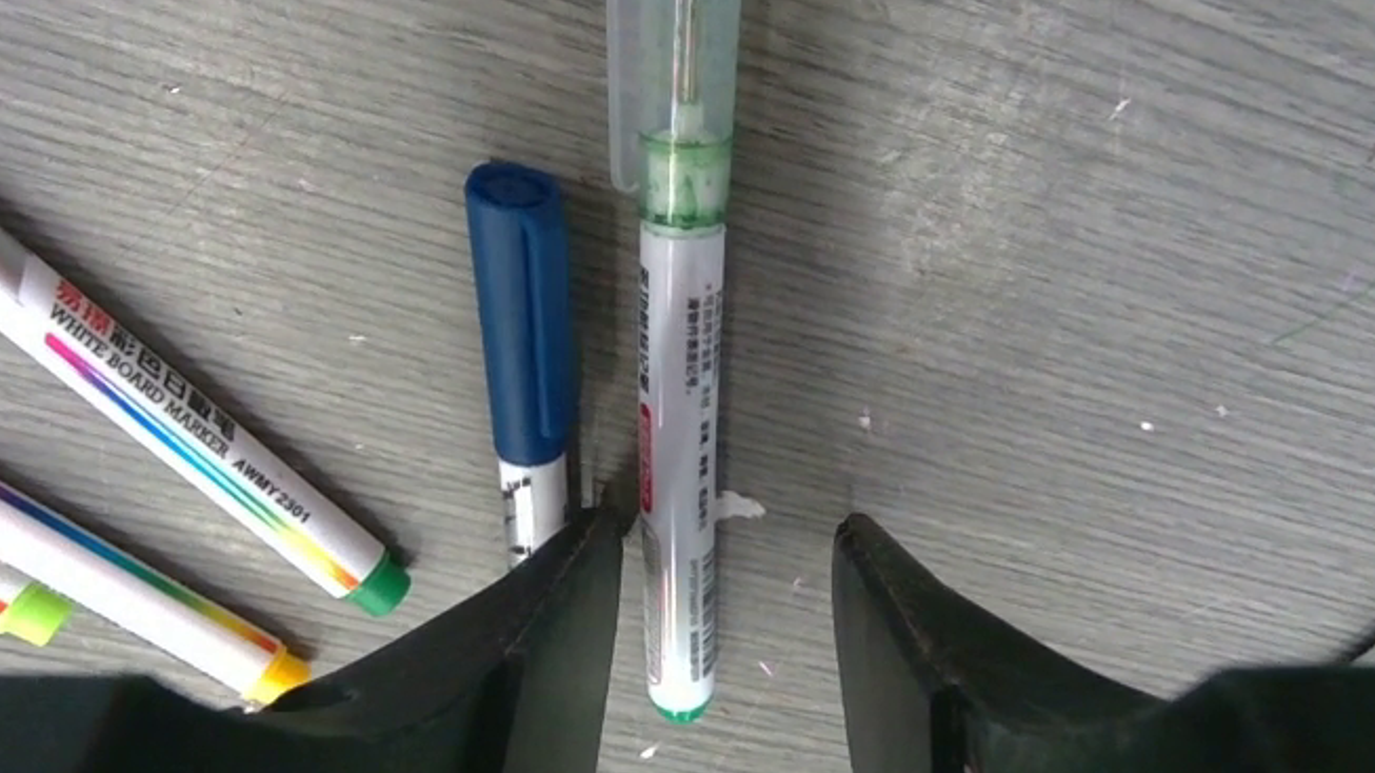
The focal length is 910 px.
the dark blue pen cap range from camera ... 0.115 meters
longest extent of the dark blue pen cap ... 0.043 meters
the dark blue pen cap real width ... 0.012 meters
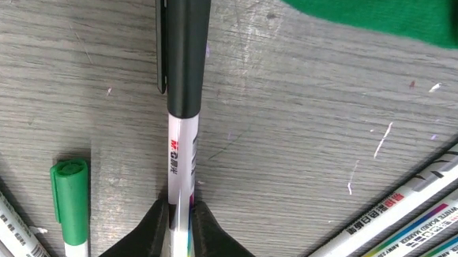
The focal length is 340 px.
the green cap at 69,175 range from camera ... 0.122 meters
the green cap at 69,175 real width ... 0.013 meters
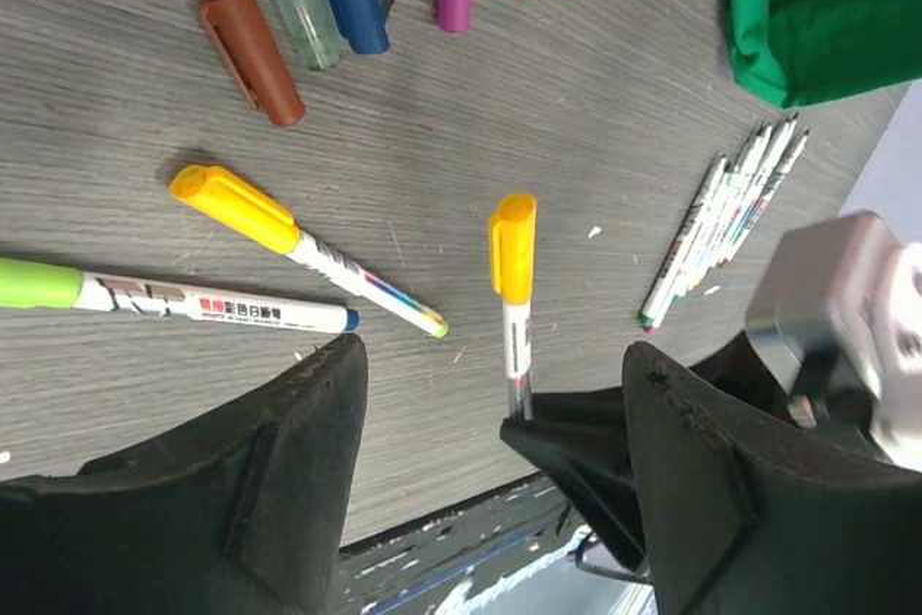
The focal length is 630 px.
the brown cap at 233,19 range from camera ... 0.158 meters
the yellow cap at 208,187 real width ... 0.014 meters
